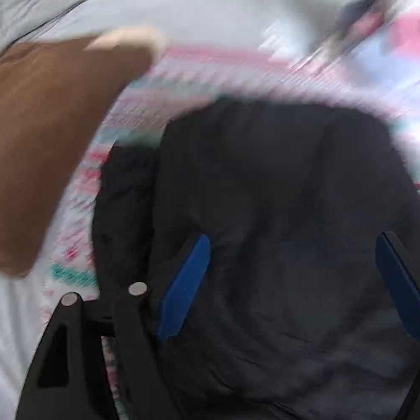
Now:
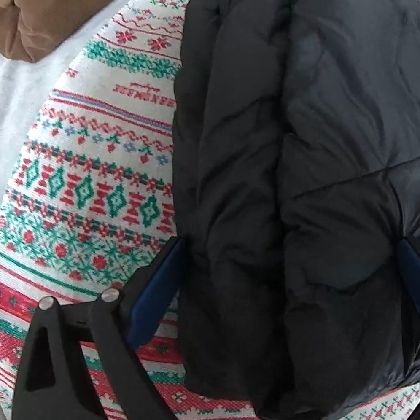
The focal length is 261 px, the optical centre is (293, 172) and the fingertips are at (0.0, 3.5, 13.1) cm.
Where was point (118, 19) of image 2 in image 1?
[63, 236]
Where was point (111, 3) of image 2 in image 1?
[53, 217]
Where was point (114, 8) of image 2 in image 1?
[57, 223]
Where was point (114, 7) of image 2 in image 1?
[57, 222]
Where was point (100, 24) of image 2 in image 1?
[53, 242]
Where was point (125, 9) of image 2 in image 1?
[65, 224]
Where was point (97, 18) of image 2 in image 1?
[49, 235]
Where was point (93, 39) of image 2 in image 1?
[54, 261]
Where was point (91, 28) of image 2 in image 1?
[48, 245]
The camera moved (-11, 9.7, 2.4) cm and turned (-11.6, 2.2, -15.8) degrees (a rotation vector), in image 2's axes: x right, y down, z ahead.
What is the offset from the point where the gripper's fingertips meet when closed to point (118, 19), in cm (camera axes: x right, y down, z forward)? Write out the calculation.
In image 1: (63, 236)
Lens distortion: too large to triangulate
Depth by eye: about 15.2 cm
Right of the camera: about -14.6 cm
Down from the camera: about -12.8 cm
Offset = (right, down, depth) - fingertips = (-14.6, -12.8, 15.2) - (0.0, 3.5, 13.1) = (-14.6, -16.3, 2.1) cm
Between the fingers? no
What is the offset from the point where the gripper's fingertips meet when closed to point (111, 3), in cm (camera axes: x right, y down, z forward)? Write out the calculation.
In image 1: (53, 217)
Lens distortion: too large to triangulate
Depth by eye: about 15.1 cm
Right of the camera: about -16.3 cm
Down from the camera: about -15.1 cm
Offset = (right, down, depth) - fingertips = (-16.3, -15.1, 15.1) - (0.0, 3.5, 13.1) = (-16.3, -18.6, 2.0) cm
Between the fingers? no
